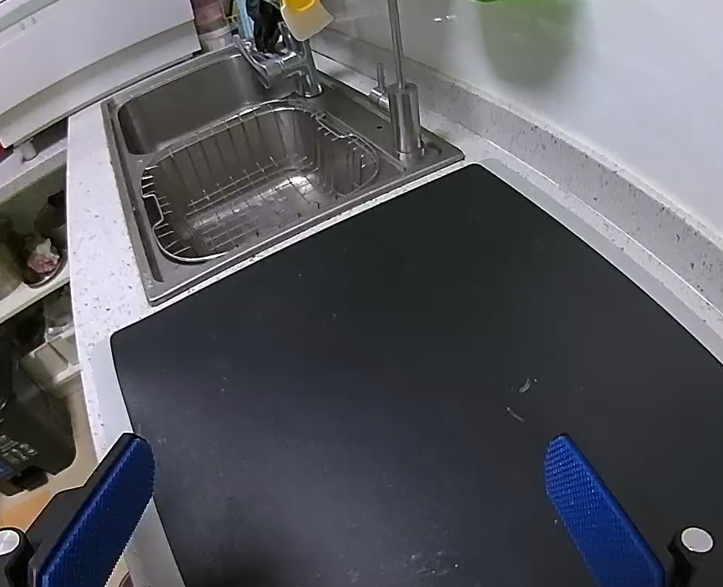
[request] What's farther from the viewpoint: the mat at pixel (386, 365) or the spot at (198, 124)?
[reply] the spot at (198, 124)
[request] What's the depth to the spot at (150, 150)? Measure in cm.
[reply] about 97.2 cm
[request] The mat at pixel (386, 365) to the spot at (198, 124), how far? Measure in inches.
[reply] about 35.1 in
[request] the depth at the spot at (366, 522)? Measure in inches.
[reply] about 11.3 in
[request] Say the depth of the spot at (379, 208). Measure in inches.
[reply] about 19.6 in
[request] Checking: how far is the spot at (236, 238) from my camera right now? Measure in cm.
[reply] about 73.7 cm
